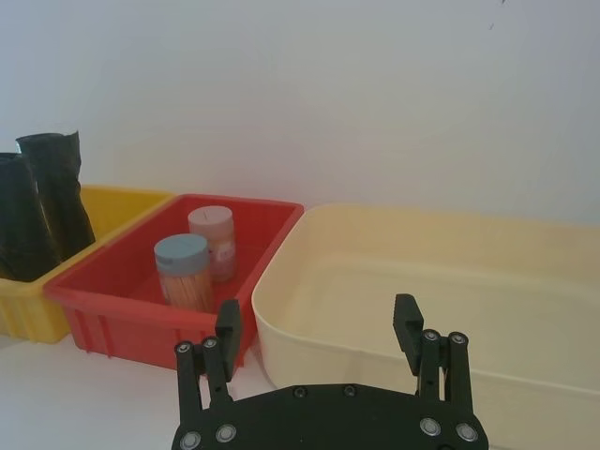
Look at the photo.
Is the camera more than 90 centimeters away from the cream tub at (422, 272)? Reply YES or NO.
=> NO.
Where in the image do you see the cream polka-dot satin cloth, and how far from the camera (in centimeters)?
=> This image doesn't seem to have a cream polka-dot satin cloth in it.
